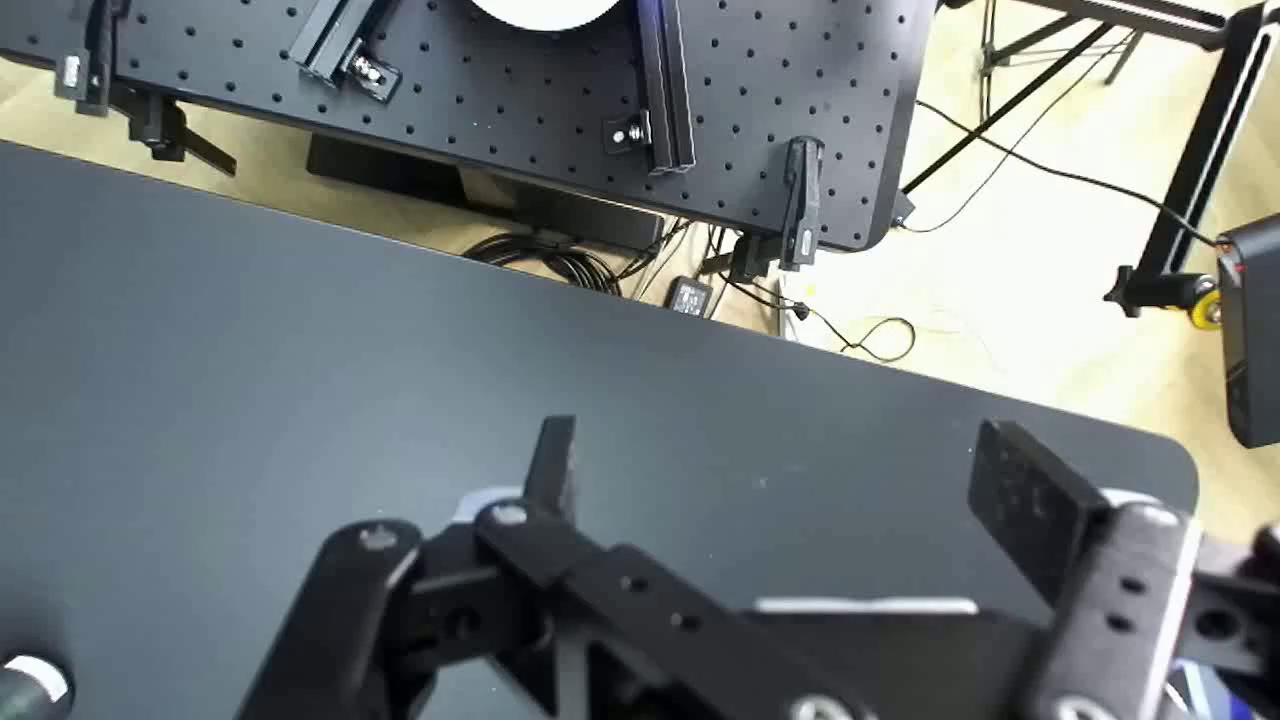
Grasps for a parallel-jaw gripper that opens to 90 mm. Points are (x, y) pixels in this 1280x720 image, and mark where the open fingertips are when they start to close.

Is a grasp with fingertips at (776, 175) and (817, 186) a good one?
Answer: Yes

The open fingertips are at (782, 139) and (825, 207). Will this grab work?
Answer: No

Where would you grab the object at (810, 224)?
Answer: [[760, 205], [829, 217]]

